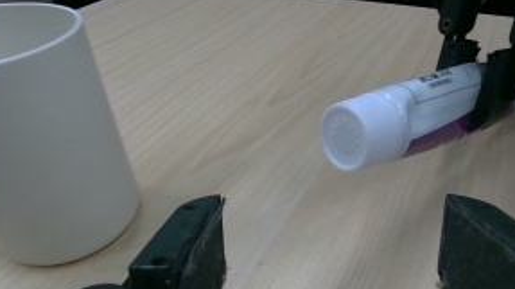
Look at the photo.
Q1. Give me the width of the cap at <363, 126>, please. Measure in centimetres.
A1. 3.4 centimetres

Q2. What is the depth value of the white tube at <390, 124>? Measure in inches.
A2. 6.1 inches

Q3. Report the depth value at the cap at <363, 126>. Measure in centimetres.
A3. 15.1 centimetres

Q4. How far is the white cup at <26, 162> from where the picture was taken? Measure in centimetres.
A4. 14.6 centimetres

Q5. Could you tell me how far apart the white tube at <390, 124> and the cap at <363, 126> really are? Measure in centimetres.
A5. 1.2 centimetres

